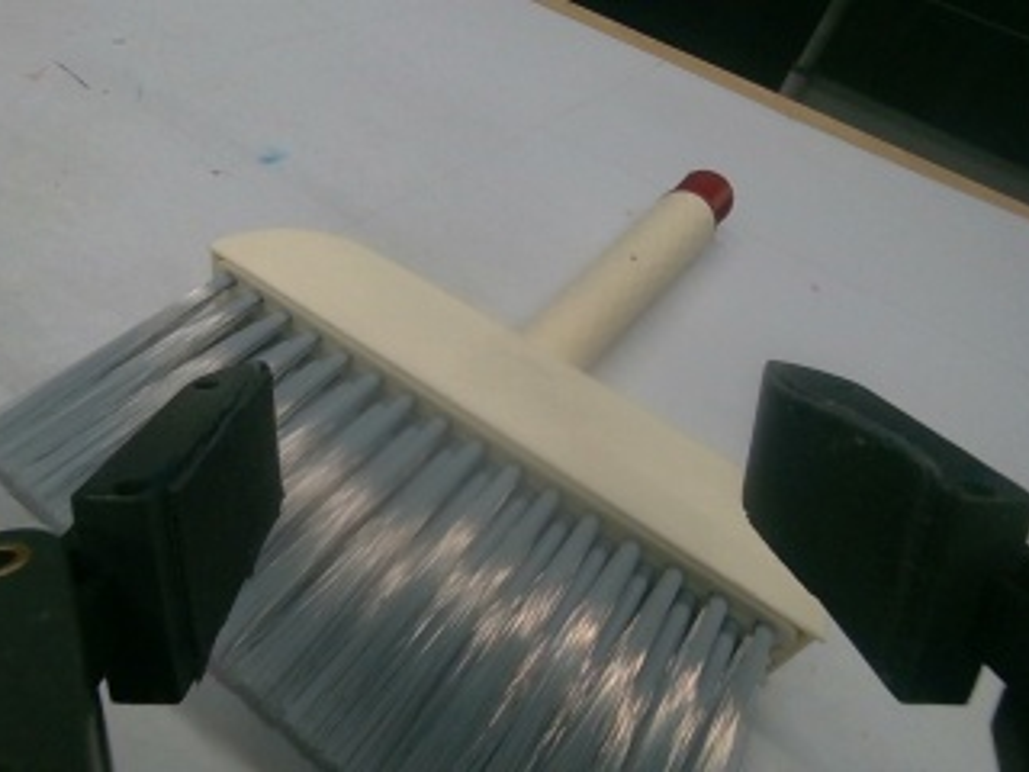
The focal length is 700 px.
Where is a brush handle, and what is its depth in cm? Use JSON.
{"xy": [622, 281], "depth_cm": 20.9}
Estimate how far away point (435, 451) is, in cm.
15.9
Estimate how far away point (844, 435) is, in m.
0.082
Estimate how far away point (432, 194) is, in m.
0.254
